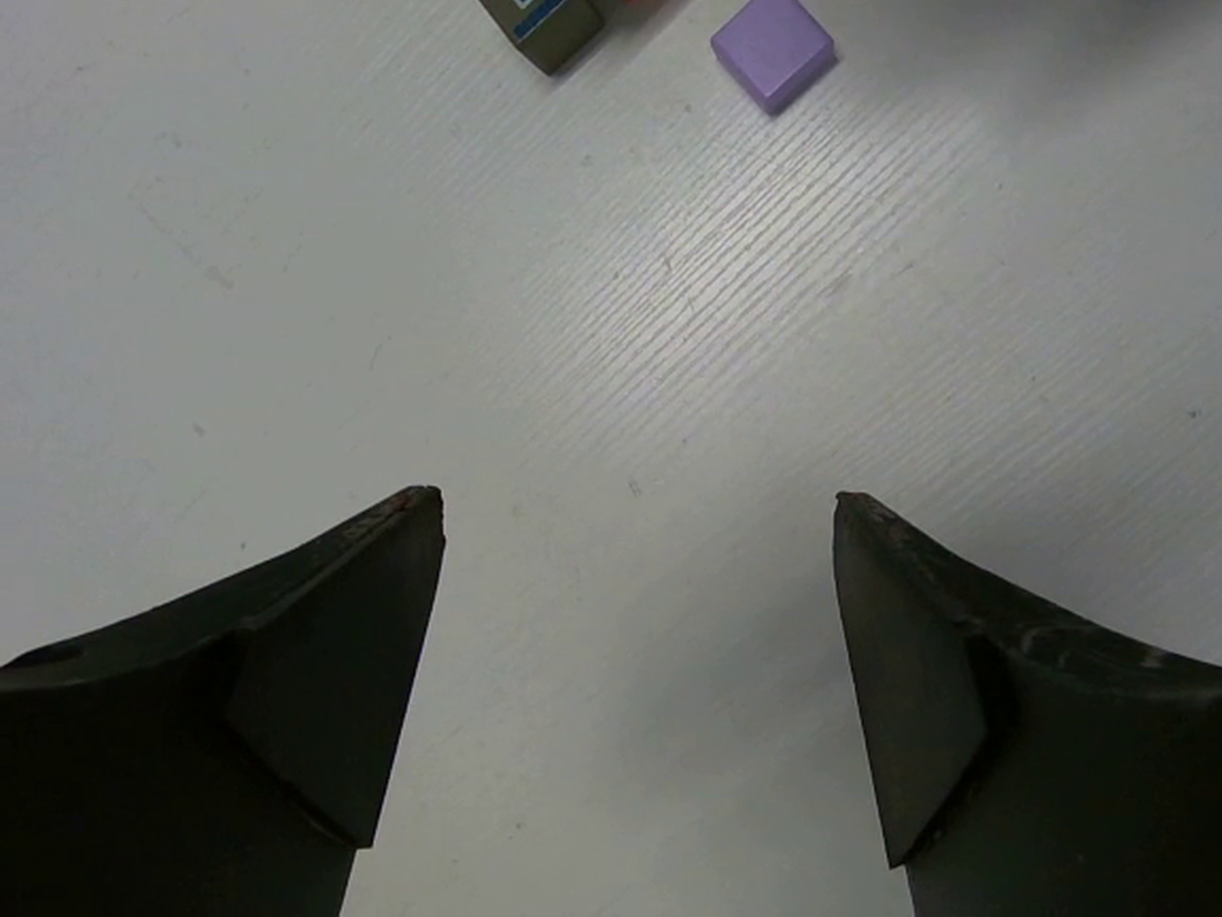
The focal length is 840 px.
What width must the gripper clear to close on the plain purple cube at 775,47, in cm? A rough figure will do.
I'd put it at 3 cm.
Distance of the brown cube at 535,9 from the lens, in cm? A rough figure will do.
Close to 28 cm.
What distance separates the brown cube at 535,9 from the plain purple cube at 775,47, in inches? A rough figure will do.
roughly 3 in
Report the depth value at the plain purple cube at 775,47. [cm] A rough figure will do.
The plain purple cube at 775,47 sits about 27 cm away.
